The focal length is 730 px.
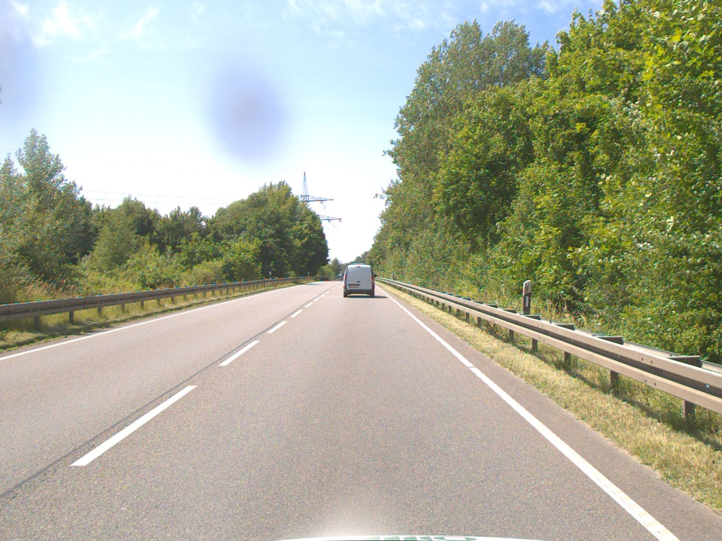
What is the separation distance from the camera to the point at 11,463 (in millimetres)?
5796

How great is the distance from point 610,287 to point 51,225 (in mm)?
20564

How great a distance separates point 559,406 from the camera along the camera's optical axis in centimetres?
816

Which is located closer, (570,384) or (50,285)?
(570,384)

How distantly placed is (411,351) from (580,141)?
17053 mm

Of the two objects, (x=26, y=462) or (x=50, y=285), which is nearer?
(x=26, y=462)

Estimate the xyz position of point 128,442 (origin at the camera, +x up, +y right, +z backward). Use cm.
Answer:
(-145, -206, -654)

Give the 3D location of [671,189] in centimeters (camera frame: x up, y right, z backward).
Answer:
(104, 418, -968)

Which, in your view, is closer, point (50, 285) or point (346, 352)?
point (346, 352)

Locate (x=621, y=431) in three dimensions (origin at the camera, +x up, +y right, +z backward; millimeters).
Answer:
(-1429, 2421, -6729)

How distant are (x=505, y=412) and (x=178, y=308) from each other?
20726 mm

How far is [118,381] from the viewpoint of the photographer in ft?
32.9

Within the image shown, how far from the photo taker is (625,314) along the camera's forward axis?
573 inches

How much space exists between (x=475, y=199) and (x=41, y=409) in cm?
3168

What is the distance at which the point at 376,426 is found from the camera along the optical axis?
715cm

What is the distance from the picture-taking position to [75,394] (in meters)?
8.97

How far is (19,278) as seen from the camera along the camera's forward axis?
82.7ft

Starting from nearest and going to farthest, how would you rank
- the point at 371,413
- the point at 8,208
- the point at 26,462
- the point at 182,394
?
the point at 26,462 → the point at 371,413 → the point at 182,394 → the point at 8,208

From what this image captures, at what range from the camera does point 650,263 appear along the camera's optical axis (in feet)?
35.5

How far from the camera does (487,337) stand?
50.6ft

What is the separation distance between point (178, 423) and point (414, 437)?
237 cm

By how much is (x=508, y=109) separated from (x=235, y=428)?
33616mm

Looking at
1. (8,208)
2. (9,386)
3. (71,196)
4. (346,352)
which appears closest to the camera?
(9,386)
